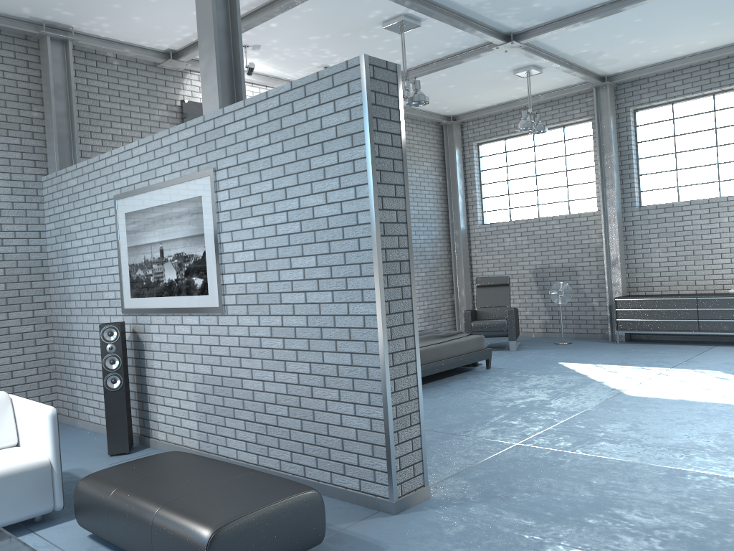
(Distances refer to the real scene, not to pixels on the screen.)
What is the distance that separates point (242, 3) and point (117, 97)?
1953mm

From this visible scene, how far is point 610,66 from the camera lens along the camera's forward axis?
908 cm

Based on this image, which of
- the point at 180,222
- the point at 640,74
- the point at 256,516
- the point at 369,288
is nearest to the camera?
the point at 256,516

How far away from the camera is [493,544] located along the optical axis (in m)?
3.01

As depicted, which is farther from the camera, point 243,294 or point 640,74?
point 640,74

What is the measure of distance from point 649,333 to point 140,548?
314 inches

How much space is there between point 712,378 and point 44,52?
7.49 meters

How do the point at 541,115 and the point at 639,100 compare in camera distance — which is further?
the point at 541,115

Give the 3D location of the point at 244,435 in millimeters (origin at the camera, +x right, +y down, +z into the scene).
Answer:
(-843, 1093, 4357)

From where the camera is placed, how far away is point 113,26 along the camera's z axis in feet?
21.4

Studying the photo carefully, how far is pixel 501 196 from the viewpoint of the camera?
11.4 m

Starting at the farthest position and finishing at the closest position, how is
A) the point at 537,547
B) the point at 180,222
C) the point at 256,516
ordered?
the point at 180,222
the point at 537,547
the point at 256,516

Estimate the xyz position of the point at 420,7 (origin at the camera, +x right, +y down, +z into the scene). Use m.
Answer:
(0.53, -2.64, 6.27)

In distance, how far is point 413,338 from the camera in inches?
143

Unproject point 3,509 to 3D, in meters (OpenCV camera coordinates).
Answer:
(-1.99, 1.28, 3.48)

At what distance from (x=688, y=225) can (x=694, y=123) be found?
1.49m

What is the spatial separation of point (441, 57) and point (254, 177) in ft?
16.1

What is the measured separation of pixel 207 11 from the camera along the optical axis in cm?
444

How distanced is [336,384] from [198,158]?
1.98 m

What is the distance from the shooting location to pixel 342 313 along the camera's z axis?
3645mm

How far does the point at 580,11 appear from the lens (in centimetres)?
694

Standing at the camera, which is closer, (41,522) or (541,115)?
(41,522)

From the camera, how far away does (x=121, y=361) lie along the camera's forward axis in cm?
503
